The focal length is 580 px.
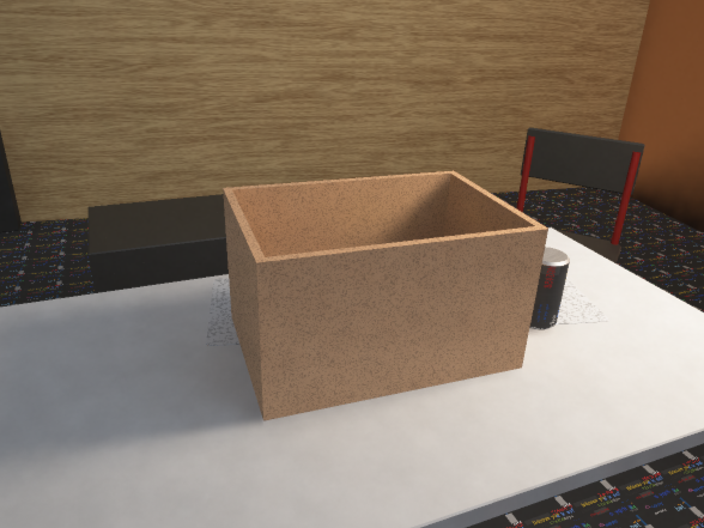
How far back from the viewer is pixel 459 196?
94.3cm

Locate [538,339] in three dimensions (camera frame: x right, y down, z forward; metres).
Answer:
(0.295, 0.120, 0.922)

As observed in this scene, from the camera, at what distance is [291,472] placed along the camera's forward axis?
0.660 m

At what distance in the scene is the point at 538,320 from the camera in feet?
3.065

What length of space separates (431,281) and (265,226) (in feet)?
0.968

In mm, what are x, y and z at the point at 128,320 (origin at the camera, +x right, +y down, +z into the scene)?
(-356, 90, 938)

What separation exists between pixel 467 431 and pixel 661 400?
28.8cm

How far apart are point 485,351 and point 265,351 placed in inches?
12.32

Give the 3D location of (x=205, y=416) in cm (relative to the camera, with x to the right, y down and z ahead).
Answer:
(-18.5, 19.2, 74.0)

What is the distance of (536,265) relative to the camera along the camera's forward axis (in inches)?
30.45

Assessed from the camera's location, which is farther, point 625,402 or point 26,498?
point 625,402

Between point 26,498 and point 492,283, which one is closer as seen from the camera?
point 26,498

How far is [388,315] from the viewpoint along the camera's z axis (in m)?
0.727

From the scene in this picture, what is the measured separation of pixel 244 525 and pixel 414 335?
302 mm

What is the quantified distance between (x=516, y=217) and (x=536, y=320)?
0.717 ft

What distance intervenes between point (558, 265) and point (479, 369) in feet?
0.698

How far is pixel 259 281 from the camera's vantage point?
648 mm

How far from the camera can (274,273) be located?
65.0cm

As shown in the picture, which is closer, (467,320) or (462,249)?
(462,249)

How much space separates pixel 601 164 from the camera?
2.160 m

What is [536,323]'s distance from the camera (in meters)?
0.938
